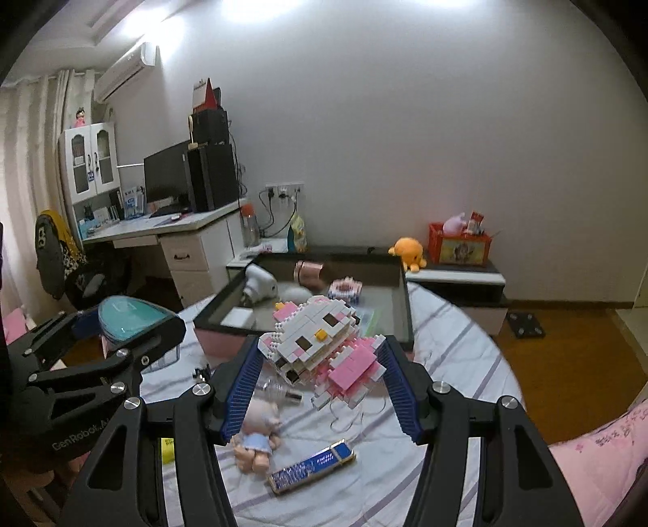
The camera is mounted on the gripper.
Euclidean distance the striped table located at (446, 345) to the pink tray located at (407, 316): 0.073 m
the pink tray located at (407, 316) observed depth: 0.295 m
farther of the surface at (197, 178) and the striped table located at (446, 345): the surface at (197, 178)
